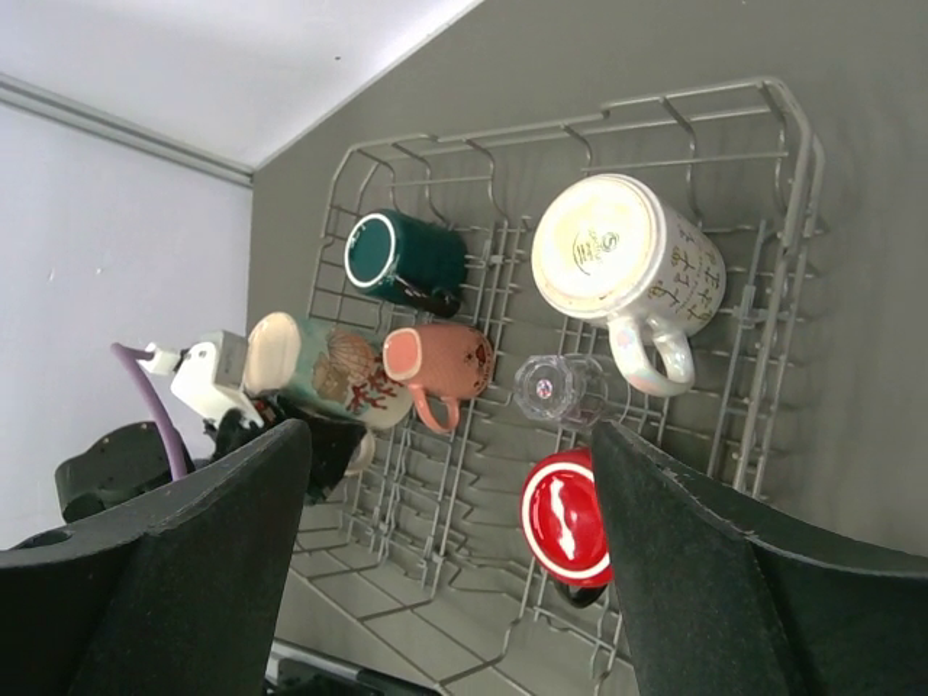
**Question:** With only the camera's flash lighting them and equally reflective surfaces, which should I tell someone will look brighter, the dark teal mug or the cup?
Options: the cup | the dark teal mug
**Answer:** the cup

**Question:** In a depth image where larger numbers mean farther from the camera, which would have the smaller value, the dark teal mug or the cup?
Options: the dark teal mug | the cup
**Answer:** the cup

**Question:** If this photo were rotated 90 degrees counterclockwise, would the dark teal mug be above or below the cup?
Options: above | below
**Answer:** below

**Question:** If crop_x is updated from the dark teal mug's center x to the cup's center x, does the crop move toward the left or right?
Options: right | left
**Answer:** right

